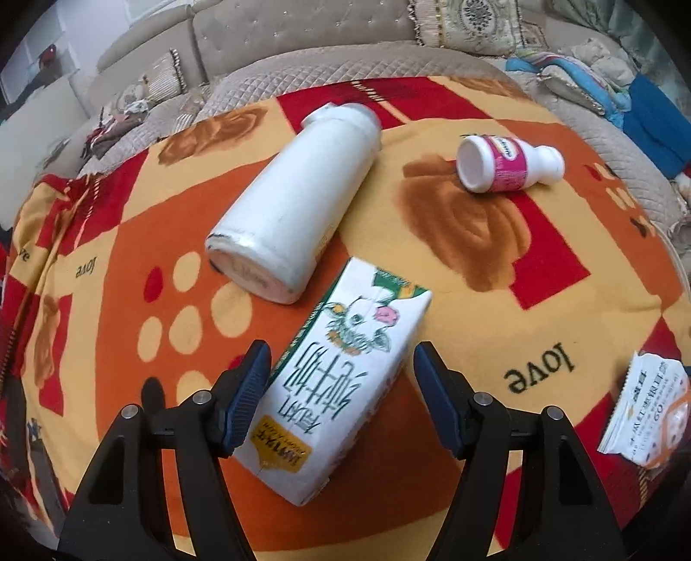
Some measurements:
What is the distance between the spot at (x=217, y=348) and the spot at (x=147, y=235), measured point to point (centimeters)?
Somewhere around 17.0 centimeters.
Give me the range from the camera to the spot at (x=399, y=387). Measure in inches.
Maybe 5.4 inches.
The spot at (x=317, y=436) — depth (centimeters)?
9.5 centimeters or so.
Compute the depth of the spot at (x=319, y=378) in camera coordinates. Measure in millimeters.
That's 108 millimeters.
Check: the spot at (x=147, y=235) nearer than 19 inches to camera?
Yes.
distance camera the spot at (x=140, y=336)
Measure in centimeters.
Close to 16.9 centimeters.
